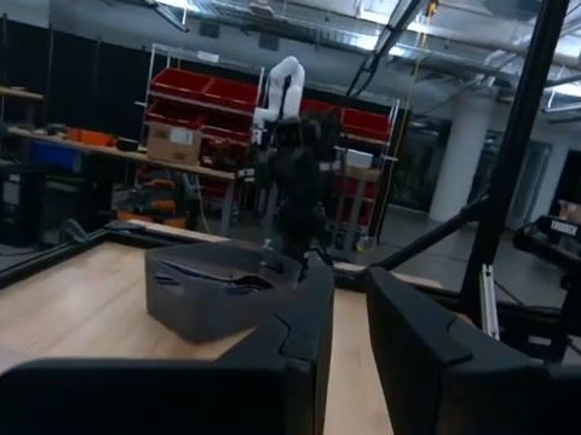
1. Estimate the true distance between the spot at (500, 65) and the spot at (366, 208). [metres]
2.44 m.
2. How far into the scene is the spot at (426, 21), counting from the camera, in metres?
3.76 m.
3. Can you tell how far the spot at (396, 28) is from the camera, in metres?
3.39 m.
4. what is distance of the spot at (577, 283) to the camera
[metres]
0.74 m.
5. Any idea how far the spot at (362, 235) is from the spot at (558, 168), in metres?
2.62 m.
6. Looking at this photo, what's the depth of the spot at (366, 208), in metres?
3.89 m.
